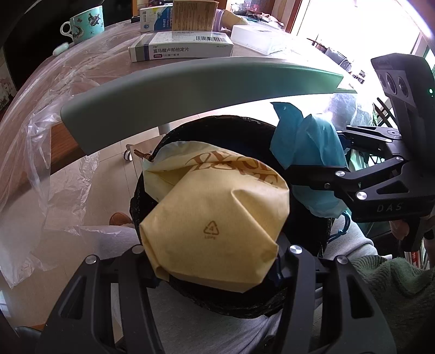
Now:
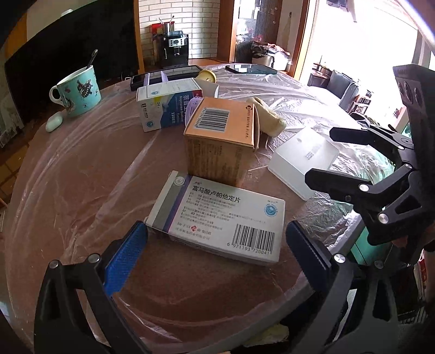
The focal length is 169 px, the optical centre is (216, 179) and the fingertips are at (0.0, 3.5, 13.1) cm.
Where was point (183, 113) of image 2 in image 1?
[171, 19]
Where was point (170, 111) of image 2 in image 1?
[162, 18]
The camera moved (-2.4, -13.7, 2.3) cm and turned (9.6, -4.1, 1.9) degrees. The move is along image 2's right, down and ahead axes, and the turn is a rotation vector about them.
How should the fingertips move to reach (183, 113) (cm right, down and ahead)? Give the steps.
In image 1: (171, 19)
Lens distortion: too large to triangulate
Estimated depth ~ 19.1 cm
Right of the camera ~ -4.0 cm
Down from the camera ~ -8.0 cm
Offset = (right, down, depth) - fingertips = (-4.0, -8.0, 19.1) - (0.0, 3.5, 13.1) = (-4.0, -11.5, 6.0) cm
If I closed now, would that point be between the fingertips? no
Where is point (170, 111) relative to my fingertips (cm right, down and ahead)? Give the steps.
In image 1: (162, 18)
Lens distortion: too large to triangulate
Estimated depth ~ 18.3 cm
Right of the camera ~ -5.4 cm
Down from the camera ~ -8.0 cm
Offset = (right, down, depth) - fingertips = (-5.4, -8.0, 18.3) - (0.0, 3.5, 13.1) = (-5.4, -11.5, 5.2) cm
If I closed now, would that point be between the fingertips? no
